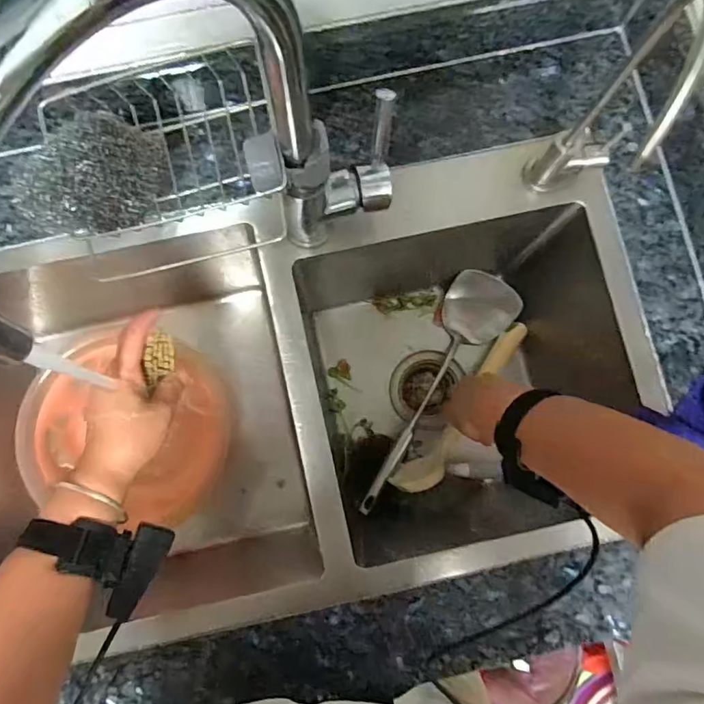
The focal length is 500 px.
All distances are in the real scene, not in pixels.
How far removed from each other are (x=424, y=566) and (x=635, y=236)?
0.40 meters

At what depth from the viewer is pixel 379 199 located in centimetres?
46.4

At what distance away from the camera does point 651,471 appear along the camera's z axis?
38.0cm

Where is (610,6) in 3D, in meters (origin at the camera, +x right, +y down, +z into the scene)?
(0.267, -0.358, 0.543)

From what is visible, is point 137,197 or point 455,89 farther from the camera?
point 455,89

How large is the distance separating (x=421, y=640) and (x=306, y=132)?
44.4 cm

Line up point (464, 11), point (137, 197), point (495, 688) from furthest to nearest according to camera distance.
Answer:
point (495, 688) > point (464, 11) > point (137, 197)

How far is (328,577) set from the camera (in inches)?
18.62

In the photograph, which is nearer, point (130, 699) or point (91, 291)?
point (130, 699)

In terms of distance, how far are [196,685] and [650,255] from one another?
612 millimetres

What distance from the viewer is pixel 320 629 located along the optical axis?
1.522ft

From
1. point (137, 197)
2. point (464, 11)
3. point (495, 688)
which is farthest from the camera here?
point (495, 688)

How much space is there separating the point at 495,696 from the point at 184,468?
0.80 meters

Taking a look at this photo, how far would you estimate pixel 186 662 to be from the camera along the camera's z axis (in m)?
0.45

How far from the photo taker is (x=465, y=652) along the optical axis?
462 millimetres

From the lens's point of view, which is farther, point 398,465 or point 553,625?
point 398,465

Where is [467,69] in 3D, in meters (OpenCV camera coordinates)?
(0.121, -0.302, 0.550)

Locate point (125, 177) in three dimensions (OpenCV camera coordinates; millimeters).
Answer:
(-170, -130, 368)

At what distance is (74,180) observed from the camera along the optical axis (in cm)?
34.6

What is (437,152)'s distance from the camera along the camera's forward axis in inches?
21.03

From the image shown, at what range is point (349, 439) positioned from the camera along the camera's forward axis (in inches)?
27.04

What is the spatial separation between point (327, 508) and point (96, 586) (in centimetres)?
21.0

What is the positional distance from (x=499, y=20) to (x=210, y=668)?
68.9 centimetres
